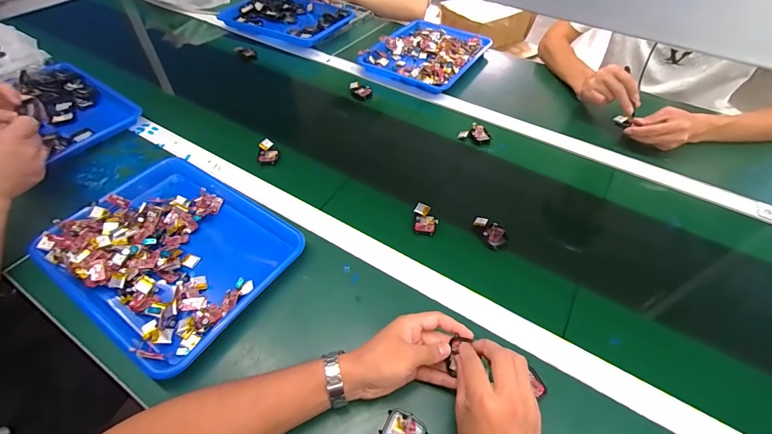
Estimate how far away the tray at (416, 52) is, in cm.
92.7
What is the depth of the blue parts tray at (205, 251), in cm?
53.2
